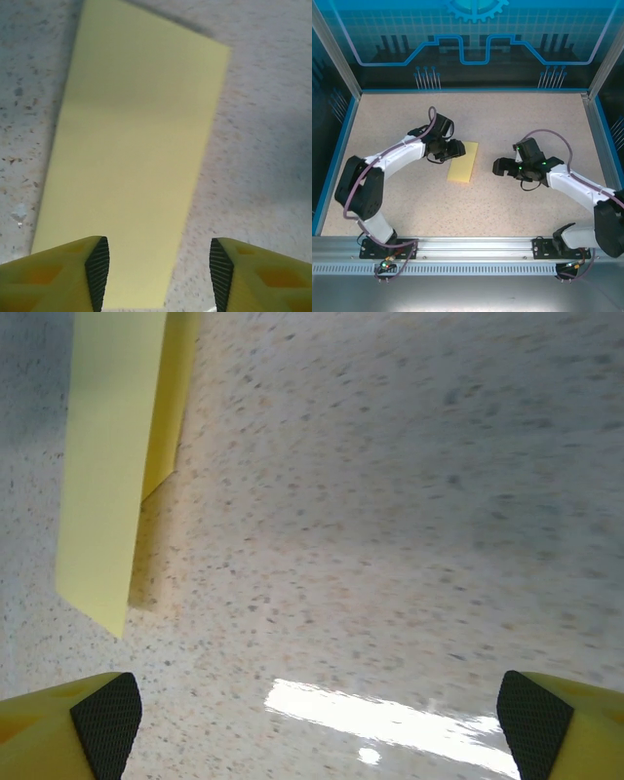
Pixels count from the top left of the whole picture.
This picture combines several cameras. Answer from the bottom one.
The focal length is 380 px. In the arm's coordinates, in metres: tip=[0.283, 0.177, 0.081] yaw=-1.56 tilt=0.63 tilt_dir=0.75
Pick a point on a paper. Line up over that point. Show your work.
Paper: pixel (112, 457)
Going straight down, the gripper lands at: (396, 631)
Gap right in the image ≈ -0.166 m
Gap up in the image ≈ 0.091 m
Image right, in the arm's axes = (cos(yaw), sin(yaw)) = (cos(-1.56), sin(-1.56)) = (0.011, -1.000)
Image up, in the arm's axes = (-sin(yaw), cos(yaw)) = (1.000, 0.011)
Move = gap right * image right + gap up * image up = -0.166 * (0.011, -1.000) + 0.091 * (1.000, 0.011) = (0.089, 0.167) m
Goal = tip + move = (0.283, 0.177) + (0.089, 0.167) = (0.372, 0.344) m
Distance to move = sqrt(0.089^2 + 0.167^2) = 0.189 m
Lined up before moving (within 0.02 m)? 0.189 >= 0.02, so no
